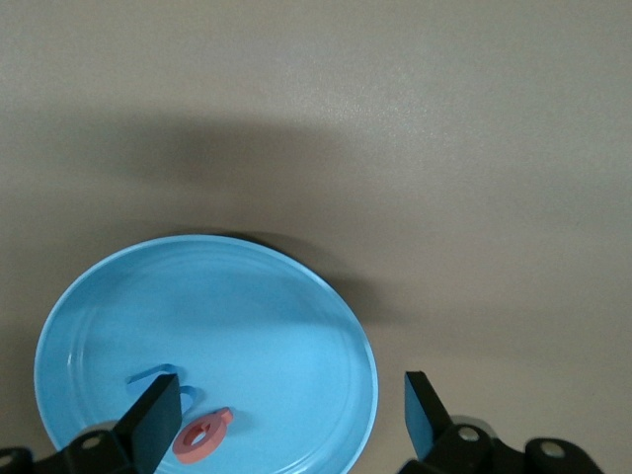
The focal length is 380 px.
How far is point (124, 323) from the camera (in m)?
0.227
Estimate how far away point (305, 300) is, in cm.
22.4
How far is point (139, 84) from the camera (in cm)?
19.8
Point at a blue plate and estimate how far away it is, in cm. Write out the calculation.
Location: (247, 316)
Endpoints: (36, 354), (372, 354)
Apparent size = 372 − 36 = 336 px
Actual size ≈ 18.6 cm
Distance from the camera = focal length × actual size / apparent size = 380 × 18.6 / 336 = 21.0 cm
